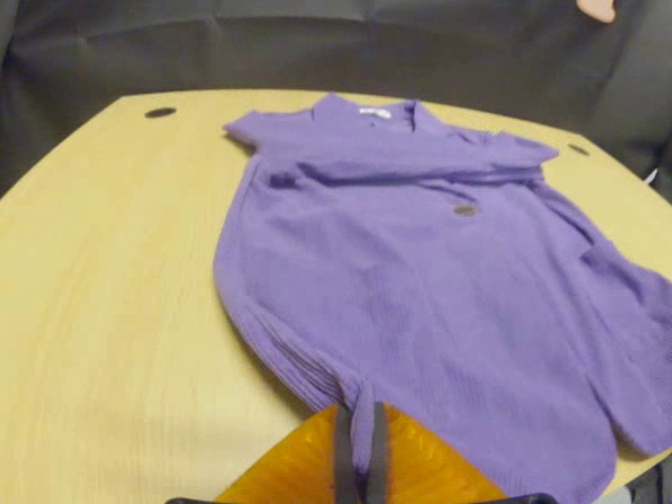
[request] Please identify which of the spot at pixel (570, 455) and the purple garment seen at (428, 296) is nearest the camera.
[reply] The spot at pixel (570, 455), it seems.
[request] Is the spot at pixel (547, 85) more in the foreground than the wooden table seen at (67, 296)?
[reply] no
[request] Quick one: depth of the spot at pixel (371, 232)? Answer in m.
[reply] The depth is 0.291 meters.
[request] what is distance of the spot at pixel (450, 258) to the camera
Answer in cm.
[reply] About 28.3 centimeters.
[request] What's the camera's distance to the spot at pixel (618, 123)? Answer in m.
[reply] That's 0.719 meters.
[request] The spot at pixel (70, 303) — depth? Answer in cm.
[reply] Its depth is about 22.2 centimeters.
